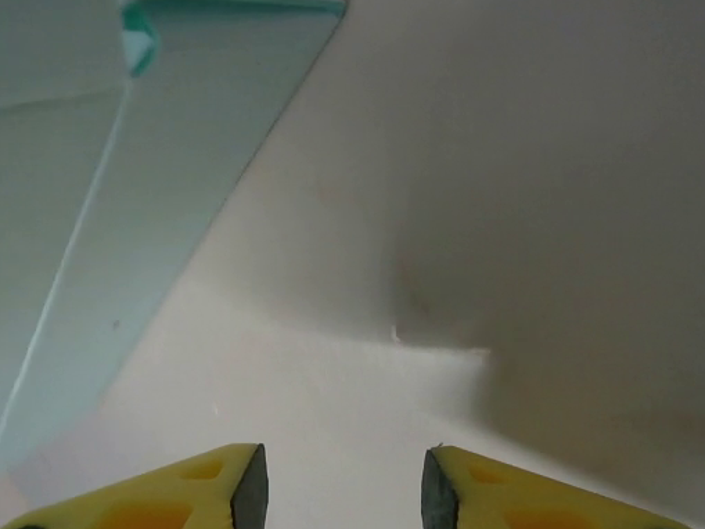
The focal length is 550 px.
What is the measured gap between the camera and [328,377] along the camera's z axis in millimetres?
113

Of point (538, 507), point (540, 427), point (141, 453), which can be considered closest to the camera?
point (538, 507)

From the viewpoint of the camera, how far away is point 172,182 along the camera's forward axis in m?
0.086

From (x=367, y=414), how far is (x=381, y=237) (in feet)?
0.130

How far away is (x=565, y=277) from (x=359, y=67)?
0.044m

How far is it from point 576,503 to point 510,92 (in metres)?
0.055

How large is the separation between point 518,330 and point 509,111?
34 mm

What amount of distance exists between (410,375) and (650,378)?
40 mm

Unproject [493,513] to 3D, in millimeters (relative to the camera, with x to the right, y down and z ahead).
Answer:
(18, 31, 67)

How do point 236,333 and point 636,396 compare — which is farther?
point 236,333

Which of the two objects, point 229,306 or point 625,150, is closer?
point 625,150

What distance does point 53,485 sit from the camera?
224 millimetres

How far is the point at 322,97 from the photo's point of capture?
0.089m

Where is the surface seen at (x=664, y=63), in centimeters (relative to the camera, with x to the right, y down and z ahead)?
(3.7, -2.4, 6.5)

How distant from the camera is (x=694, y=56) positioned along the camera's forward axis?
6.3cm

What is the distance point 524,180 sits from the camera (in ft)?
0.255

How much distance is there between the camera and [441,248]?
89mm

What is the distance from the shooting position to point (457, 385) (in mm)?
97

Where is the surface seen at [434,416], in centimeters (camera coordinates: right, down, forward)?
(1.5, 2.9, 10.3)

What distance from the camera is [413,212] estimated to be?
89mm

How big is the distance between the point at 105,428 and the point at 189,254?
3.65 inches

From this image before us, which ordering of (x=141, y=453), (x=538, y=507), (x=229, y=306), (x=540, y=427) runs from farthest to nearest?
(x=141, y=453), (x=229, y=306), (x=540, y=427), (x=538, y=507)

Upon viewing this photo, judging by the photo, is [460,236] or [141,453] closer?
[460,236]
